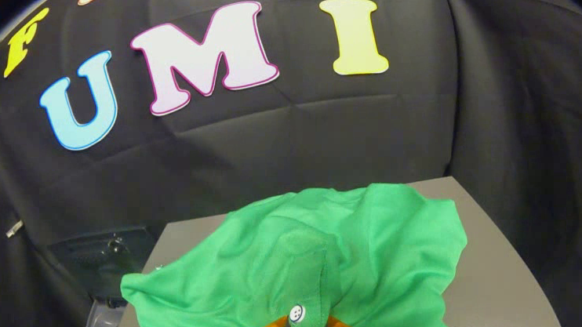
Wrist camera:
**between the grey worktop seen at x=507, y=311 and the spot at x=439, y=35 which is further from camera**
That would be the spot at x=439, y=35.

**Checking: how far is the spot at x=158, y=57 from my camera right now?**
It's 23.0 in away.

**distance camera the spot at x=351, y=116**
About 28.6 in from the camera.

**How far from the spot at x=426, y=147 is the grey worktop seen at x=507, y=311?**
29.3 in

